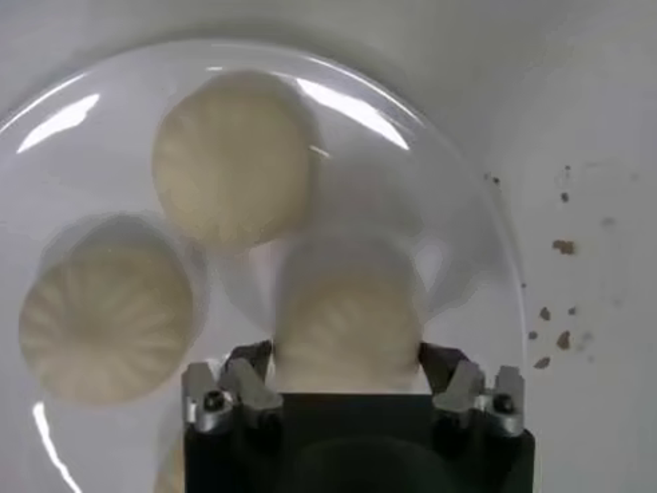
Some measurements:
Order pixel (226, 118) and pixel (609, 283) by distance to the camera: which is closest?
Pixel (226, 118)
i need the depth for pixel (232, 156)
8.0 inches
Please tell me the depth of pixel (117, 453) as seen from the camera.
9.1 inches
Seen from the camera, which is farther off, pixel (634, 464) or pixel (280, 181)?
Pixel (634, 464)
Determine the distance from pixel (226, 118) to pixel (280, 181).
1.5 inches
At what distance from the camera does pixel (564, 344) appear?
10.2 inches
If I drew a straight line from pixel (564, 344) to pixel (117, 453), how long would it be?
10.1 inches
